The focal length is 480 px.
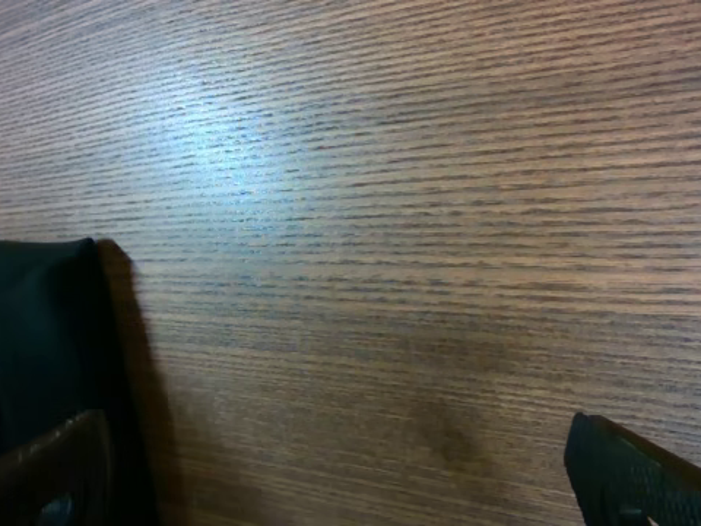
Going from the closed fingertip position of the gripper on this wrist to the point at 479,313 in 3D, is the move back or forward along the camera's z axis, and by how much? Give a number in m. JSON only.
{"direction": "forward", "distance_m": 0.034}

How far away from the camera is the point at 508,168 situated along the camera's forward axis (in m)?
0.122

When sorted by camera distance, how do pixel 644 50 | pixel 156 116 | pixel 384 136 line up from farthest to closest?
pixel 156 116
pixel 384 136
pixel 644 50

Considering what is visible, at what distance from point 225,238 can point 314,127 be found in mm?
48

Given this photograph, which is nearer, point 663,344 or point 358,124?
point 663,344

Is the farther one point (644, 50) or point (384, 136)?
point (384, 136)

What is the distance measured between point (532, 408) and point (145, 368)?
0.136m

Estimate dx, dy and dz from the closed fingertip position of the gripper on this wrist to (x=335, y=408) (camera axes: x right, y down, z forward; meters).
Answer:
(-0.005, 0.011, 0.054)

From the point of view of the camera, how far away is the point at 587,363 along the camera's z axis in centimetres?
12.0

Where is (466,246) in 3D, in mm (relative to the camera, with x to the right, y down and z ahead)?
(31, -5, 129)

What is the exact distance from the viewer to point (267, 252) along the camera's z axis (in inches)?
6.00

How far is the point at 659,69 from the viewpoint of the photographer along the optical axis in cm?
10.7

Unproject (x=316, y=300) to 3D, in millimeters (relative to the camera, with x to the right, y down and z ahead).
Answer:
(-11, 12, 148)

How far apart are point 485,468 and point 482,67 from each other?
10.9cm

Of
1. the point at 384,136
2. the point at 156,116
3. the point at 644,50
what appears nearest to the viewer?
the point at 644,50

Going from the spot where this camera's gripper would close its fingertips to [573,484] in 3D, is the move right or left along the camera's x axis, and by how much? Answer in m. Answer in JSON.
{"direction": "right", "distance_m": 0.045}

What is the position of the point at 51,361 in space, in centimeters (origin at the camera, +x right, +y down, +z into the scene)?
(-11.2, 3.7, 17.7)

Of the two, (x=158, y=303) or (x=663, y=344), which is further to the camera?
(x=158, y=303)

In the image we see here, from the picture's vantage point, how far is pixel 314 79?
0.140 meters

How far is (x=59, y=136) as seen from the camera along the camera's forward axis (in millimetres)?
183

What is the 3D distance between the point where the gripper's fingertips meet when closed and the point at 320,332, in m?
0.056

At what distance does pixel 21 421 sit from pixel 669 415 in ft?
0.731

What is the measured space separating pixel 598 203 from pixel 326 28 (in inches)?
3.49

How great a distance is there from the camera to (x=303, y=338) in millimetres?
151

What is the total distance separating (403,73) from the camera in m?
0.130

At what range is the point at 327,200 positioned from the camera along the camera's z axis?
0.468ft
